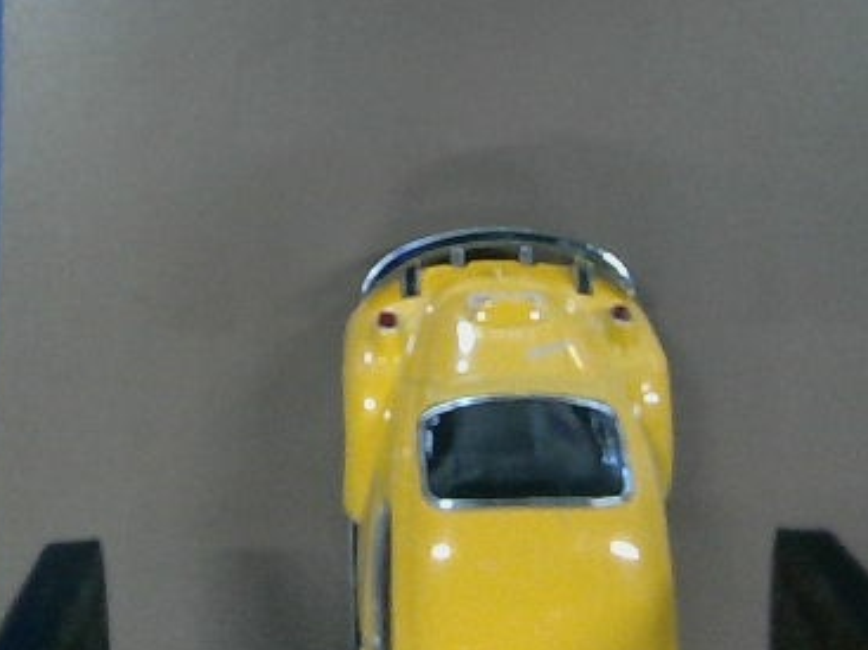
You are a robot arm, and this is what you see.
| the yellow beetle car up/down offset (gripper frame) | 32 mm up |
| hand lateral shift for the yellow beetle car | 10 mm to the right |
